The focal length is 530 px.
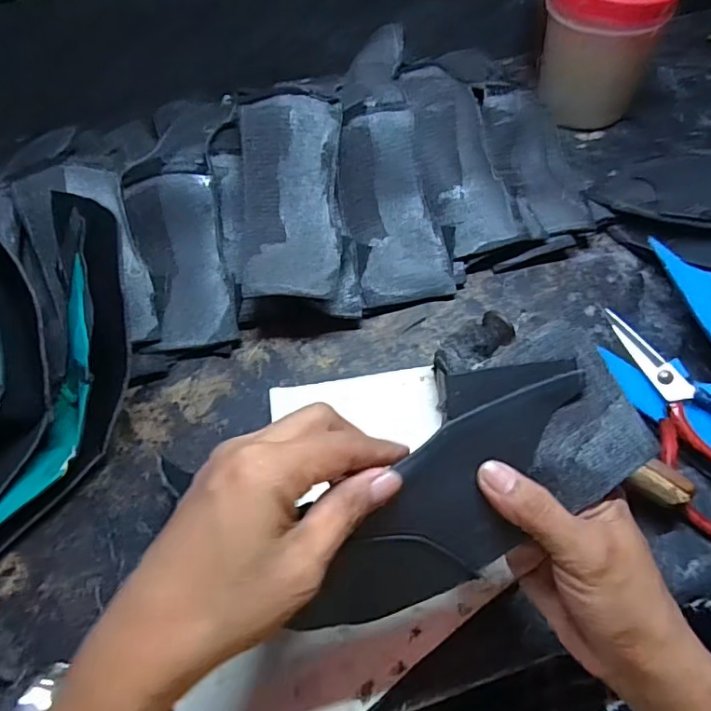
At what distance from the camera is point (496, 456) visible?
9.83 inches

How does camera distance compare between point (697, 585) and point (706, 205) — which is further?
point (706, 205)

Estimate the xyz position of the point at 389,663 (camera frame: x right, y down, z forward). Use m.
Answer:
(0.021, 0.186, 0.320)

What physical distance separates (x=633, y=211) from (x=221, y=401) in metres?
0.406

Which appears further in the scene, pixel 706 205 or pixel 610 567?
pixel 706 205

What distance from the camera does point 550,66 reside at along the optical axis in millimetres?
551

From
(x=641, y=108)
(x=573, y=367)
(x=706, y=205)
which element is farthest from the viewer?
(x=641, y=108)

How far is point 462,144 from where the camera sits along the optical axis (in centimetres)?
49.0

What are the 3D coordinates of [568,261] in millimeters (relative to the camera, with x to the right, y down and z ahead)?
(204, -90, 498)

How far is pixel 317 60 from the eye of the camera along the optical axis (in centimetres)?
62.6

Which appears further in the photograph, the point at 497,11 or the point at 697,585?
the point at 497,11

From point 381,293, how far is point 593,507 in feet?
0.894

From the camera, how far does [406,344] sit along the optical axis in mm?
460

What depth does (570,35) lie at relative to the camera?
0.520 m

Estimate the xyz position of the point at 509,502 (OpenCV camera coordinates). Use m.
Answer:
(0.071, 0.068, 0.241)

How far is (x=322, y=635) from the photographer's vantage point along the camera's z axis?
0.328 m

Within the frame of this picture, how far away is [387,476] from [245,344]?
0.281 meters

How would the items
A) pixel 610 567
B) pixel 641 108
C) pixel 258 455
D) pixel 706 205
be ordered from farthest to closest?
pixel 641 108
pixel 706 205
pixel 610 567
pixel 258 455

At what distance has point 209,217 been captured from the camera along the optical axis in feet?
1.601

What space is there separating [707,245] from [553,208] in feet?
0.440

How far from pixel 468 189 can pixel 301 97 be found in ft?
0.557

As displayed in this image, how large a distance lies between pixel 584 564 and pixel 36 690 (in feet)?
0.712

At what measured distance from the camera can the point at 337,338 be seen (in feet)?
1.549
